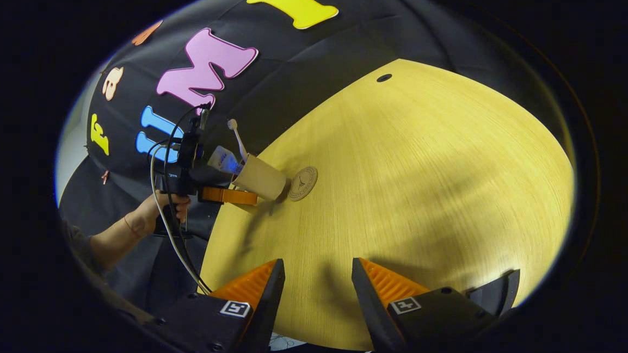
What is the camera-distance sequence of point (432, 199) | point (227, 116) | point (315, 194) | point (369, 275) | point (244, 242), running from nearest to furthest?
point (369, 275) → point (432, 199) → point (315, 194) → point (244, 242) → point (227, 116)

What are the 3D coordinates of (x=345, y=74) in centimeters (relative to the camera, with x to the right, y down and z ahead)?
(11.3, -41.3, 52.0)

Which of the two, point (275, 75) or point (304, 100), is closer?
point (275, 75)

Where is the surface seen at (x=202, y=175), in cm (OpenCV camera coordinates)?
(-60.7, -1.5, 82.0)

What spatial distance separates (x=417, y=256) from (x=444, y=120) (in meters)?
0.215

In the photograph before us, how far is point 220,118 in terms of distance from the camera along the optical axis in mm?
587

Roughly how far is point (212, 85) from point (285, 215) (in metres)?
0.565

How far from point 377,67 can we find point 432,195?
586mm

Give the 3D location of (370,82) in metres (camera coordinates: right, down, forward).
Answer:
(0.177, -0.333, 0.451)

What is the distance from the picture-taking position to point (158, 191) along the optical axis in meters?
0.246

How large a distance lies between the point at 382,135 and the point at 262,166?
24.5cm

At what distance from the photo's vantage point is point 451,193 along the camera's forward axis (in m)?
0.142

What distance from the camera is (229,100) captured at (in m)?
0.538

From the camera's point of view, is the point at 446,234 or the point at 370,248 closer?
the point at 446,234

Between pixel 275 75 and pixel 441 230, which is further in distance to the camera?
pixel 275 75

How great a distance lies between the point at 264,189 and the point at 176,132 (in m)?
0.596

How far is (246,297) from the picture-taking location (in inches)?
3.11

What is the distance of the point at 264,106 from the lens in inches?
23.29

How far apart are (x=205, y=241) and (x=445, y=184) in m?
1.429

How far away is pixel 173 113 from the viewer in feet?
1.624

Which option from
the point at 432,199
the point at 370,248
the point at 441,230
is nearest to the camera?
the point at 441,230

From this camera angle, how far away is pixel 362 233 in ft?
0.658

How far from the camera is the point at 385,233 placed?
179mm
